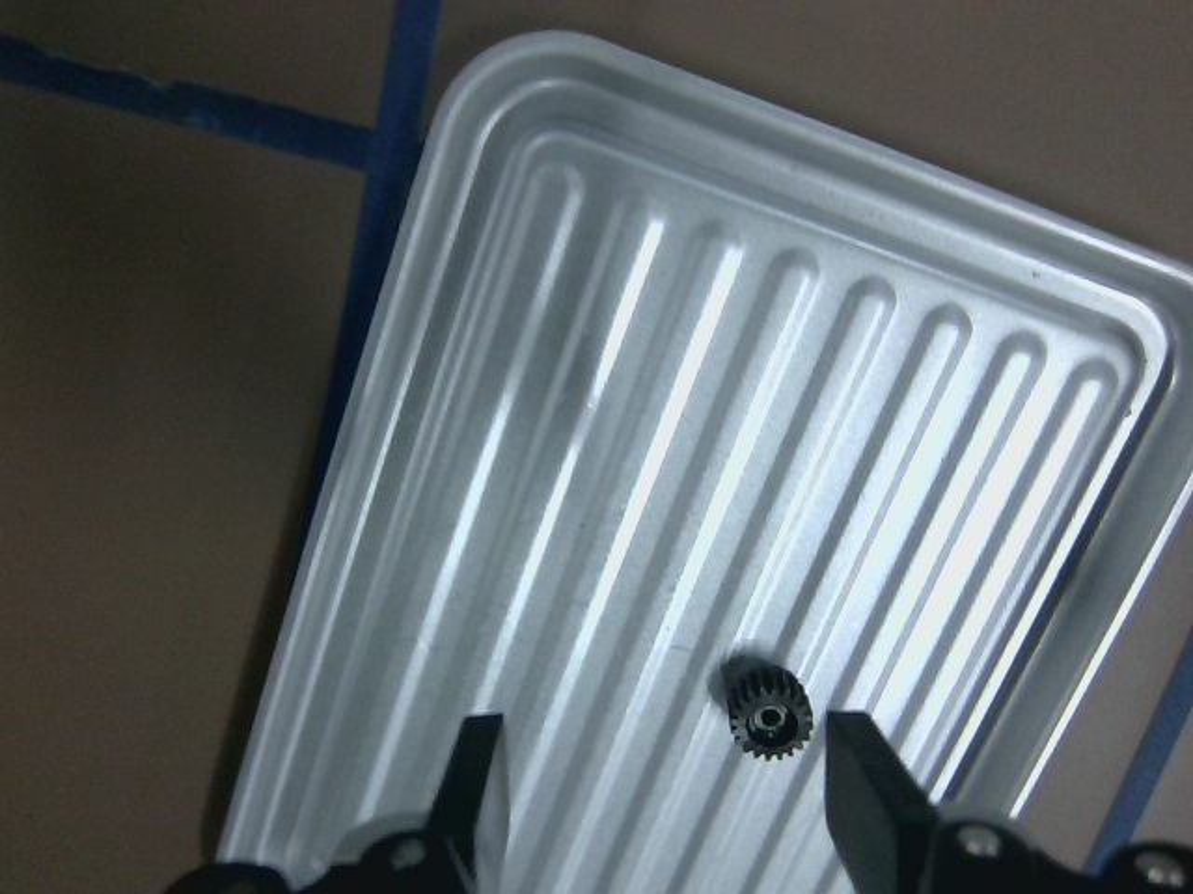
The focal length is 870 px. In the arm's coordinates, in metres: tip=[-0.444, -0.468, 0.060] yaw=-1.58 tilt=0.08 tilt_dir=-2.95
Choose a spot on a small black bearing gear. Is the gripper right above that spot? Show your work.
Small black bearing gear: at (768, 703)
Spot straight below the gripper: (641, 614)
Gap right in the image ≈ 0.032 m
Gap up in the image ≈ -0.021 m
Image right, in the arm's axes = (cos(yaw), sin(yaw)) = (cos(-1.58), sin(-1.58)) = (-0.009, -1.000)
Image up, in the arm's axes = (-sin(yaw), cos(yaw)) = (1.000, -0.009)
Move = gap right · image right + gap up · image up = 0.032 · (-0.009, -1.000) + (-0.021) · (1.000, -0.009) = (-0.021, -0.032) m
New position = tip + move = (-0.444, -0.468) + (-0.021, -0.032) = (-0.465, -0.500) m
Length of the move = √((-0.021)² + (-0.032)²) = 0.038 m
Lined up (within 0.02 m)? 0.038 ≥ 0.02, so no
